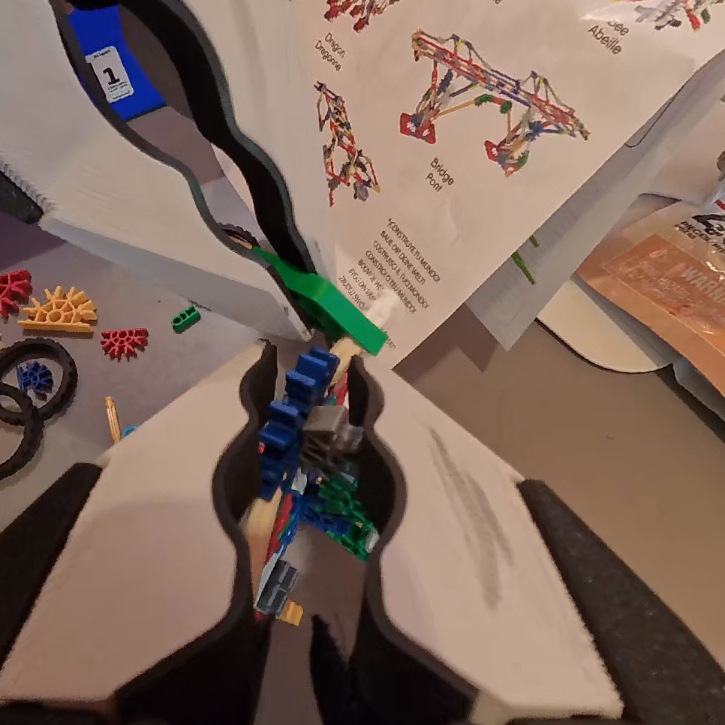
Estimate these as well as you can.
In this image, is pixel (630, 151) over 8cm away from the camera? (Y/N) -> Y
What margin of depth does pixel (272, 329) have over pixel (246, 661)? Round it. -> Pixel (272, 329) sits 7cm further back.
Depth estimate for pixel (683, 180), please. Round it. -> 32cm or so.
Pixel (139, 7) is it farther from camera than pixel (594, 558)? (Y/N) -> Y
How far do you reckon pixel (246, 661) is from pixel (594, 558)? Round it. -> Straight line: 5cm.
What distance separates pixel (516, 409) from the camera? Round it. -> About 27cm.
